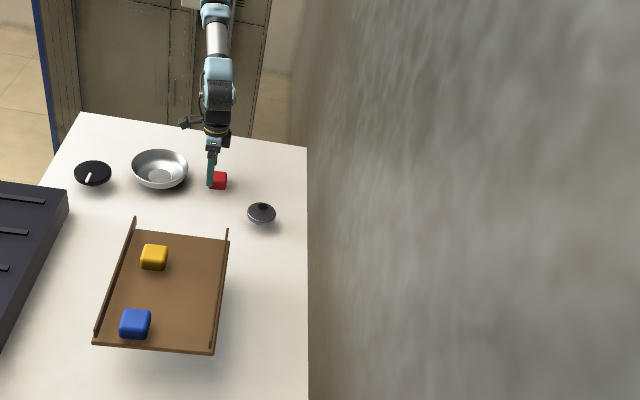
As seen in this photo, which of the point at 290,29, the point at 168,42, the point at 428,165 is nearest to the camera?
the point at 428,165

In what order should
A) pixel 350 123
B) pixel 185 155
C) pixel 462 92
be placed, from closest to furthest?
pixel 462 92 → pixel 350 123 → pixel 185 155

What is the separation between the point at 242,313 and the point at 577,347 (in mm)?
885

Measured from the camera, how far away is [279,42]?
3.592 metres

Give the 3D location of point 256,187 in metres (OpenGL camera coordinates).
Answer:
(-0.183, 0.036, -1.521)

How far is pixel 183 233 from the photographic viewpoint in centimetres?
133.4

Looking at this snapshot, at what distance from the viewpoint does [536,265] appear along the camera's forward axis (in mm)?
475

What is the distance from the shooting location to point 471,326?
58.0 centimetres

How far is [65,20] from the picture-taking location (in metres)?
1.964

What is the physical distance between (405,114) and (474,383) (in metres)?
0.512

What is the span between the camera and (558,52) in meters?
0.488

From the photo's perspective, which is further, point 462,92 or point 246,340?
point 246,340

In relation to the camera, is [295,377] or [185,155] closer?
[295,377]

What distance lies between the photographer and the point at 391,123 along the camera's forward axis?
1.016 metres

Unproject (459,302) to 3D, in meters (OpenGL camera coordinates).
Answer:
(0.163, -0.120, -0.617)

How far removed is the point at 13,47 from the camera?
10.818 ft

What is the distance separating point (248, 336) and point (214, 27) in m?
0.756

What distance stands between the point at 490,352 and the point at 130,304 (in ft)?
2.386

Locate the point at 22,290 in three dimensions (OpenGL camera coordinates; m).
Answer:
(-0.605, -0.184, -1.077)

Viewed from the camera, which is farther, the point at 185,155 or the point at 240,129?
the point at 240,129

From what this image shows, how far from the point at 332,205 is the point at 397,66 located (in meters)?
0.560

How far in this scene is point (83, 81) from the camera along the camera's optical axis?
2.242 m

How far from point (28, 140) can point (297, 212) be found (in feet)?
6.280
